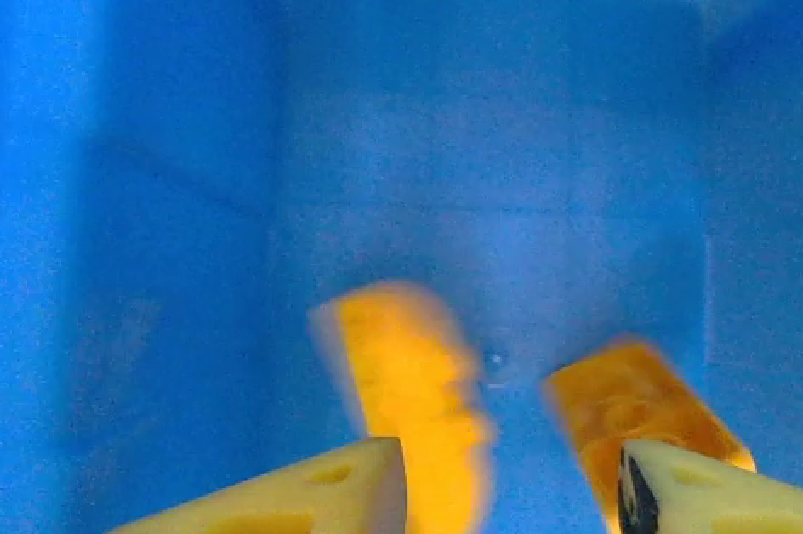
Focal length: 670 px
How far across, left or right, is the blue bin at [776, 174] from the jaws?
0.067 metres right
Estimate the distance from the fingertips to the orange lego at [618, 395].
0.086 metres
Where along the depth axis is the blue bin at [776, 174], counting from the camera?
0.168 metres
What vertical offset, in the gripper frame, lies between the blue bin at [776, 174] and the gripper's approach axis?
0.009 metres up
